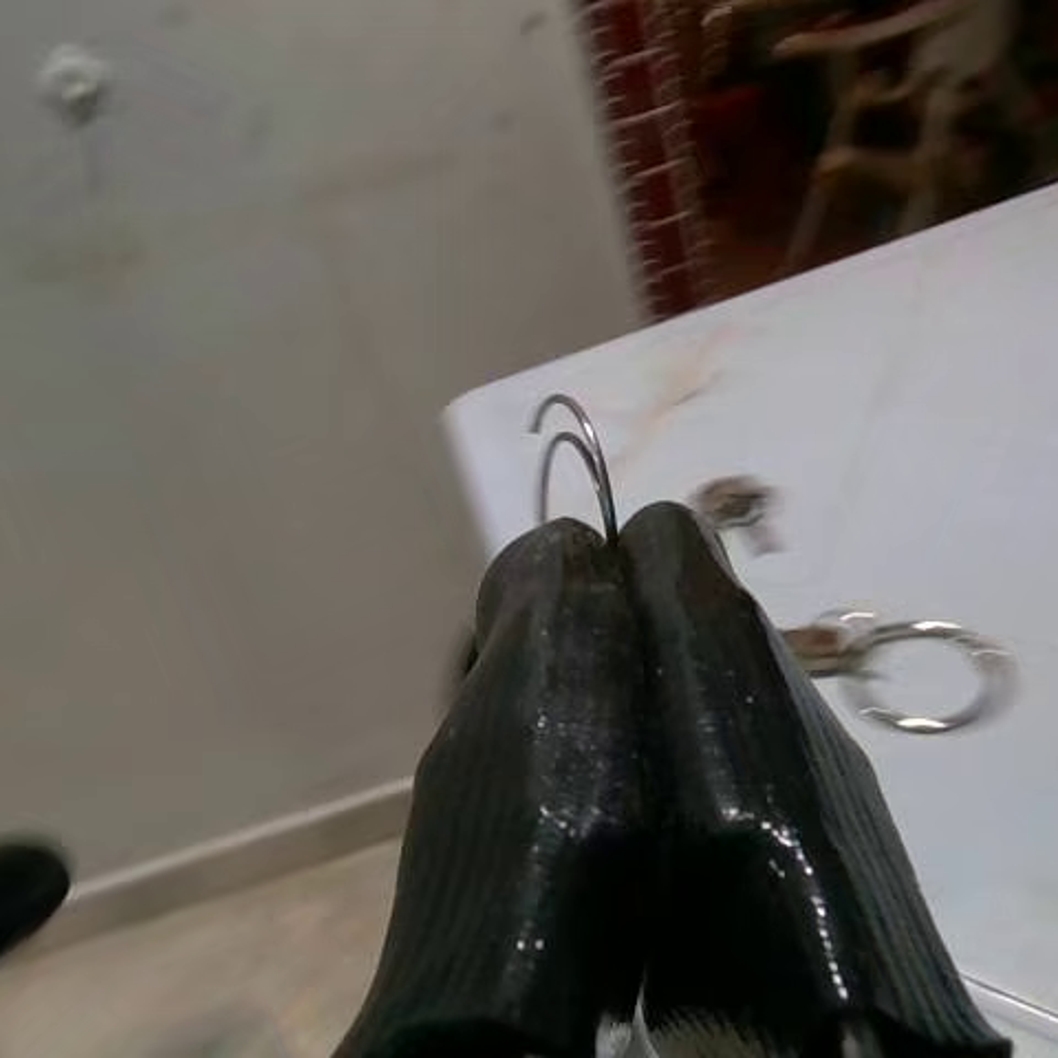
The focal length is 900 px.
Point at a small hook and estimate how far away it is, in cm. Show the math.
Location: (73, 82)
Edge pixels: (51, 107), (101, 57)
Apparent span = √((101 − 51)² + (107 − 57)²) = 71 px
Real span ≈ 6.6 cm
Depth = focal length × real span / apparent span = 900 × 6.6 / 71 = 83.7 cm
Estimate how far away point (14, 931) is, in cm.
17.9
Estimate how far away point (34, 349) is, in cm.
90.0
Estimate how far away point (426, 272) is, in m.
0.905
